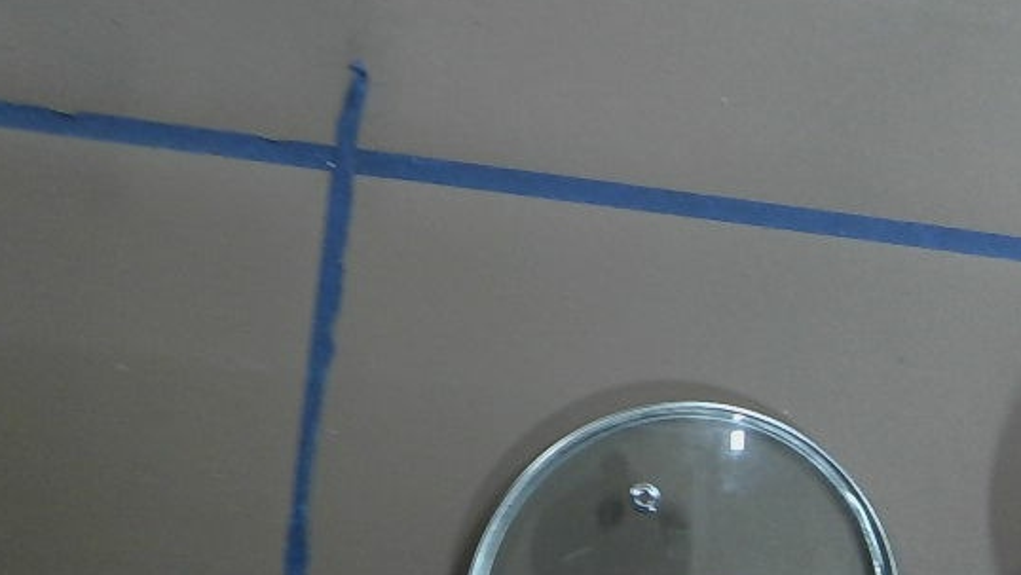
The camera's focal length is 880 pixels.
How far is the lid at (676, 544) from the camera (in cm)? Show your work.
True size ≈ 16.3 cm
Opposite edges: (481, 544), (887, 544)
Size in the image = 887 - 481 = 406 px
Distance from the camera = focal length * true size / size in the image = 880 * 16.3 / 406 = 35.3 cm
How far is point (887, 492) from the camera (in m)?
0.358
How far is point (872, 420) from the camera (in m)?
0.358
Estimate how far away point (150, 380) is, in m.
0.328
